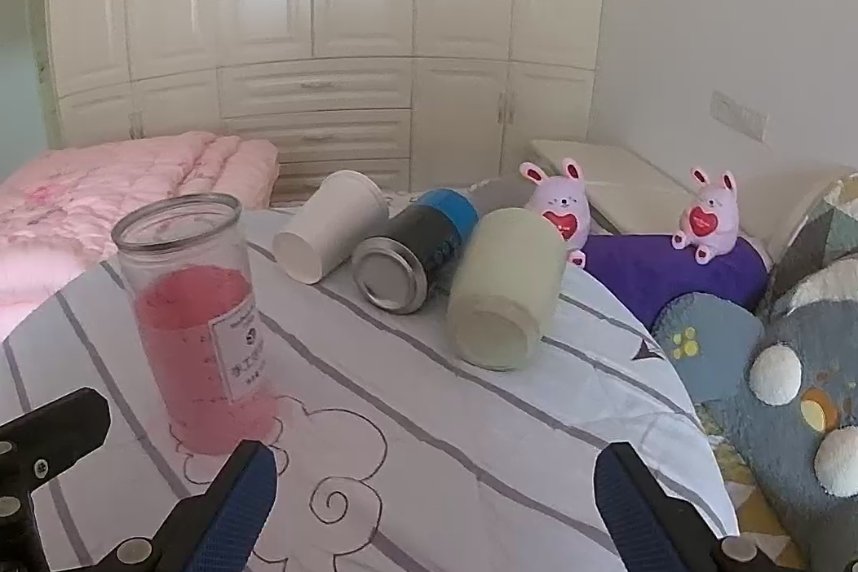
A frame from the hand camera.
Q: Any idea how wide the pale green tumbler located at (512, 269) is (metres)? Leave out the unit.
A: 0.069
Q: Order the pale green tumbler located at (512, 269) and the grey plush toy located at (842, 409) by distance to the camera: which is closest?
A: pale green tumbler
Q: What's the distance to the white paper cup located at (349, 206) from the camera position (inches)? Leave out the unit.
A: 16.4
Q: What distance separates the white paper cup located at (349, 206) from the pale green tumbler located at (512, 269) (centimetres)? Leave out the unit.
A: 16.8
